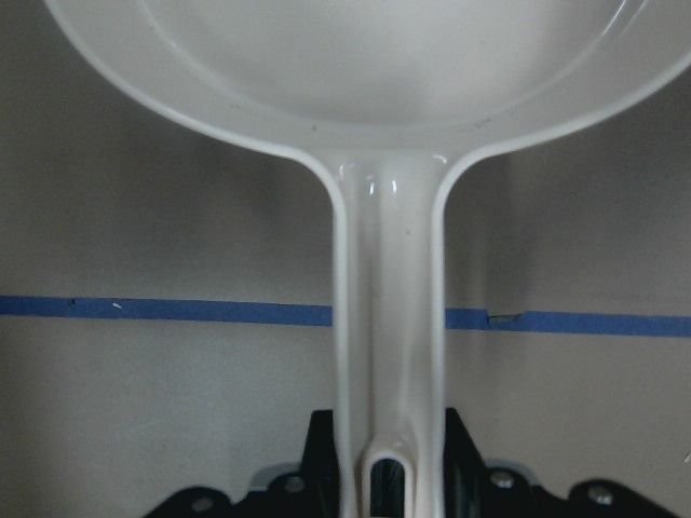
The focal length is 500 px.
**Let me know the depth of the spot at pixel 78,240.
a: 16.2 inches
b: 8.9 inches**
b

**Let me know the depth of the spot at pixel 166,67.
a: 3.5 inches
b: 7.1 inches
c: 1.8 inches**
b

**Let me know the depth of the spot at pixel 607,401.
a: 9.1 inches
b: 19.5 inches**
a

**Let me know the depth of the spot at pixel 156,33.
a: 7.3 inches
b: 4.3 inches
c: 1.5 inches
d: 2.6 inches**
a

